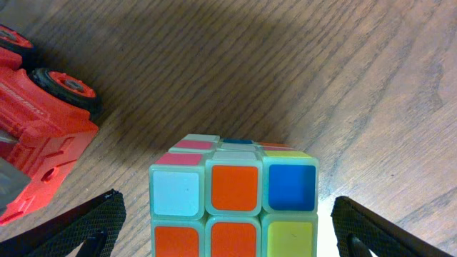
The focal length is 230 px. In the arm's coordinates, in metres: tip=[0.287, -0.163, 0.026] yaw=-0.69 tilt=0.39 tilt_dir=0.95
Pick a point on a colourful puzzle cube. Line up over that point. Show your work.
Colourful puzzle cube: at (289, 230)
Spot straight below the gripper: (225, 212)
Gap right in the image ~ 0.022 m
Gap up in the image ~ 0.002 m
Image right, in the arm's axes = (cos(yaw), sin(yaw)) = (cos(-0.69), sin(-0.69)) = (0.771, -0.637)
Image up, in the arm's axes = (-sin(yaw), cos(yaw)) = (0.637, 0.771)
Move = gap right * image right + gap up * image up = 0.022 * (0.771, -0.637) + 0.002 * (0.637, 0.771) = (0.018, -0.012) m
Target = tip + move = (0.287, -0.163) + (0.018, -0.012) = (0.305, -0.175) m
Distance to move = sqrt(0.018**2 + (-0.012)**2) = 0.022 m
Lined up to begin with (within 0.02 m)? 0.022 >= 0.02, so no
